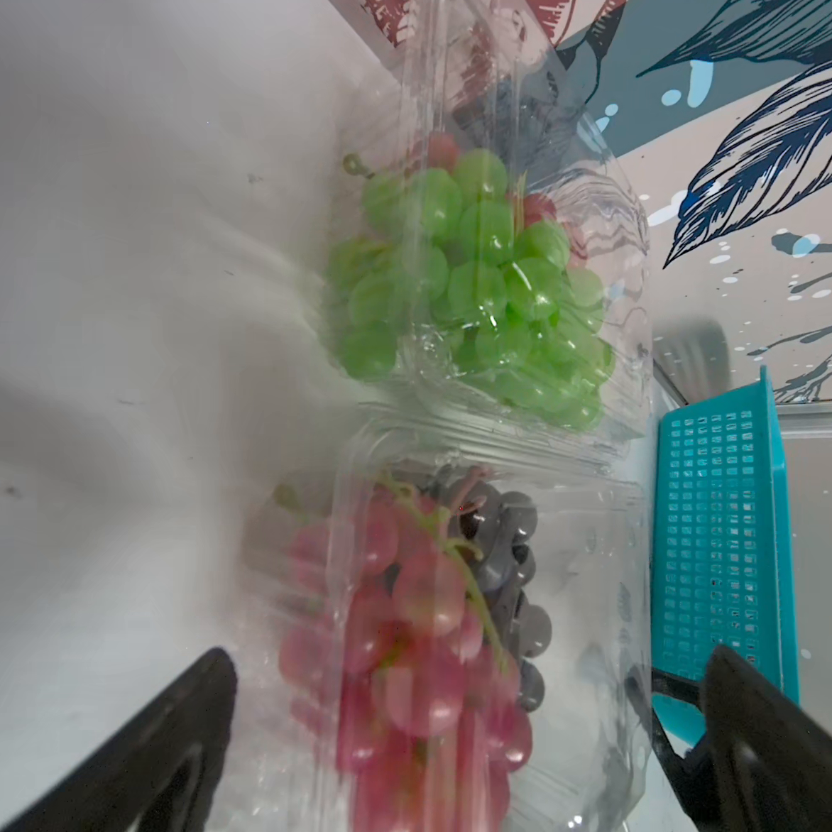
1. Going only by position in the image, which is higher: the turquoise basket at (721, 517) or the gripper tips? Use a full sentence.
The turquoise basket at (721, 517) is higher in the image.
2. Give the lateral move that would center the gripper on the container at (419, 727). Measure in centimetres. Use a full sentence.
The left-right offset of the container at (419, 727) with respect to the end effector is 1.1 cm left.
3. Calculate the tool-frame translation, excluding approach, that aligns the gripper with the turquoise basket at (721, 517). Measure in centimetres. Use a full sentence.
The in-plane displacement from the gripper axis to the turquoise basket at (721, 517) amounts to 23.5 cm right and 20.2 cm down.
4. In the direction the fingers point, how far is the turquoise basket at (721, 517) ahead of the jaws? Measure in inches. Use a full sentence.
The remaining forward travel before the fingers are even with the turquoise basket at (721, 517) is 11.1 in.
